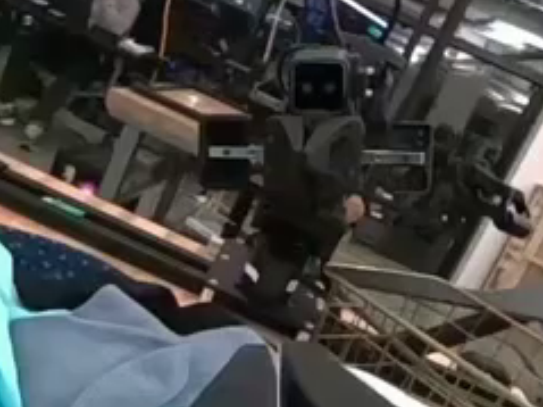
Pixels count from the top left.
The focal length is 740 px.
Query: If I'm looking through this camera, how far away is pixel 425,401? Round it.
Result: That's 74 centimeters.
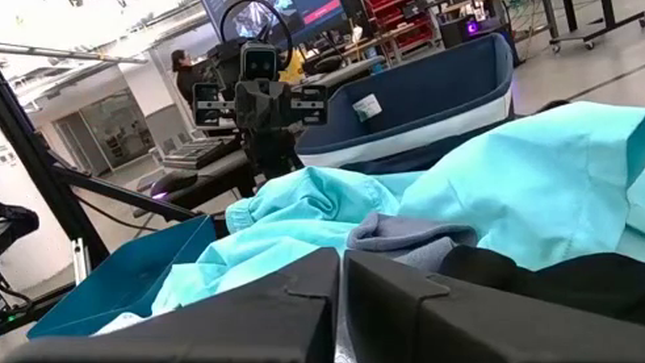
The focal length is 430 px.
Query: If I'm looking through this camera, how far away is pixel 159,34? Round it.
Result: That's 481 centimeters.
